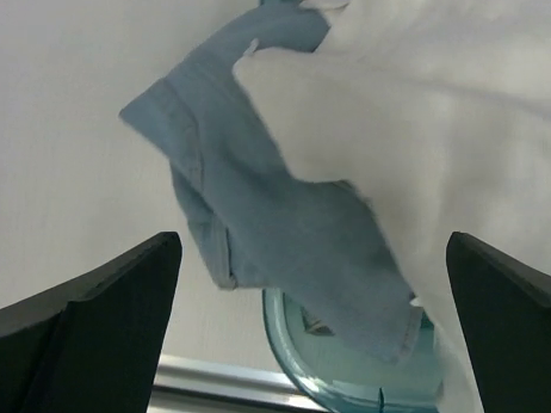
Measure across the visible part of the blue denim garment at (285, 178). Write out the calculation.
Actual span: about 22.2 cm
Opposite edges: (207, 40), (388, 361)
Span in the image = sqrt((388 - 207)^2 + (361 - 40)^2) = 369 px
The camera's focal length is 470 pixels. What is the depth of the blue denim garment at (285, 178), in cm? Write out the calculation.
Depth = focal length * actual span / span in the image = 470 * 22.2 / 369 = 28.3 cm
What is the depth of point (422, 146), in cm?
19.6
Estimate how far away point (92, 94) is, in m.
0.369
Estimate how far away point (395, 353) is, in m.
0.288
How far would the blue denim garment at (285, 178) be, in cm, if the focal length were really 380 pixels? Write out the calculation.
Depth = focal length * actual span / span in the image = 380 * 22.2 / 369 = 22.9 cm
